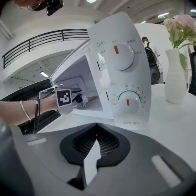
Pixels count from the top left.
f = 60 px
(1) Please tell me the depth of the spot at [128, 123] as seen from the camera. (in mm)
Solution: 120 mm.
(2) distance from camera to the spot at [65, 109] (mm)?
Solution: 159 mm.
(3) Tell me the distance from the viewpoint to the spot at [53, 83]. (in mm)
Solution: 284 mm.
